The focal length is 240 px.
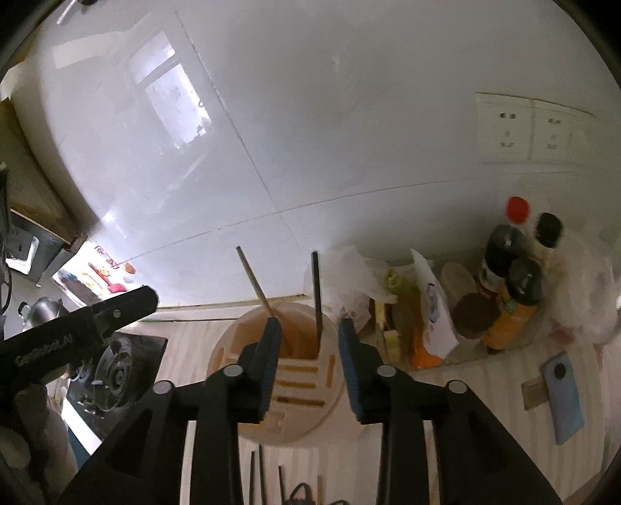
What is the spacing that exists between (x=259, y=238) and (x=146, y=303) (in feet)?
0.759

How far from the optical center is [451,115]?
18.1 centimetres

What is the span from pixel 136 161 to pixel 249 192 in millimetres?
177

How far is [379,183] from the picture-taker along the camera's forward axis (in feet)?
0.851

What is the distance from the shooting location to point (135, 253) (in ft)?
1.316

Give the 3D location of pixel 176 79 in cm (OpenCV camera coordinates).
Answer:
(-14.5, -19.8, 17.0)

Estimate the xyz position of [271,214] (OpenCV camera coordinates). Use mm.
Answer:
(-51, -66, 311)

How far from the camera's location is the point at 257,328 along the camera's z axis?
0.244 m

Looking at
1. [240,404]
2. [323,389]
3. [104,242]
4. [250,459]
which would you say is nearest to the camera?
[240,404]

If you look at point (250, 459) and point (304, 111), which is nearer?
point (304, 111)

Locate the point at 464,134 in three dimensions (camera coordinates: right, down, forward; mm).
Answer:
(169, -141, 193)

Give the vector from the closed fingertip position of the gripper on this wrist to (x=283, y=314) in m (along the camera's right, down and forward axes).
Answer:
(-0.028, 0.014, 0.109)

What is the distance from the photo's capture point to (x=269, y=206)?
30.1 centimetres

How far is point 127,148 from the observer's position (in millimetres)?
229

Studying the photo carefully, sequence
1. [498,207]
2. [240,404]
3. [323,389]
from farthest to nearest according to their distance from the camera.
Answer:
[498,207], [323,389], [240,404]

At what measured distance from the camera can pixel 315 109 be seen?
20.3 cm

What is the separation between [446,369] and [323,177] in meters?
0.336

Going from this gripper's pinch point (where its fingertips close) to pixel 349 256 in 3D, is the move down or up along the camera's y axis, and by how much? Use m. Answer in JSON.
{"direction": "up", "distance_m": 0.045}

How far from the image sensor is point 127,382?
1.388ft

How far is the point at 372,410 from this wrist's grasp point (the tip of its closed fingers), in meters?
0.069

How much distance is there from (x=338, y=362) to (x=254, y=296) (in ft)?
1.023

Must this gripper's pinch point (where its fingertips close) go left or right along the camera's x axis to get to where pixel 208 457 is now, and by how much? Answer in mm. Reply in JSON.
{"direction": "left", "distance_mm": 26}

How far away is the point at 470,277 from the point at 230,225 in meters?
0.371

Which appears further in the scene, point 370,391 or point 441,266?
point 441,266

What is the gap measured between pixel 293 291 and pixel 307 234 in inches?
5.60

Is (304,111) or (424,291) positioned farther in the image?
(424,291)

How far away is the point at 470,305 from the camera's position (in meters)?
0.243
